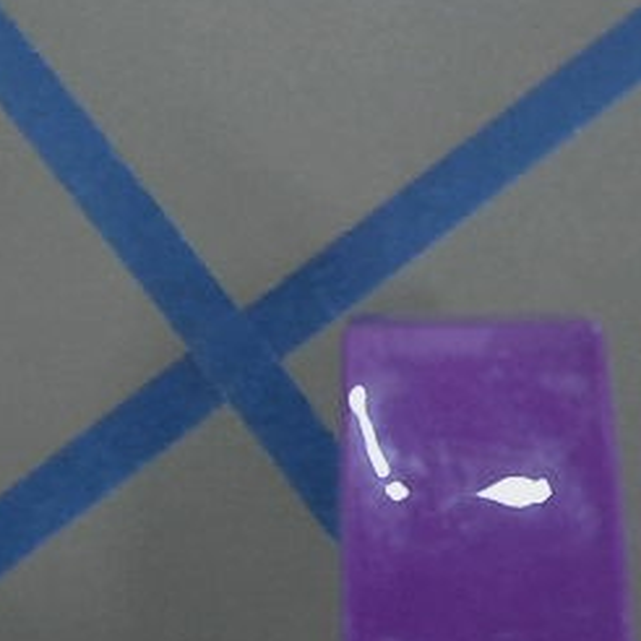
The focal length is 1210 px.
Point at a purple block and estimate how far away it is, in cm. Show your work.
Pixel: (483, 540)
Endpoints: (345, 572), (624, 569)
Span in the image = √((624 - 345)² + (572 - 569)²) = 279 px
Actual span ≈ 3.2 cm
Distance from the camera = focal length · actual span / span in the image = 1210 · 3.2 / 279 = 13.9 cm
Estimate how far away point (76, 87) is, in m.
0.193
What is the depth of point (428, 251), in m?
0.189
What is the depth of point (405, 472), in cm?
14.0
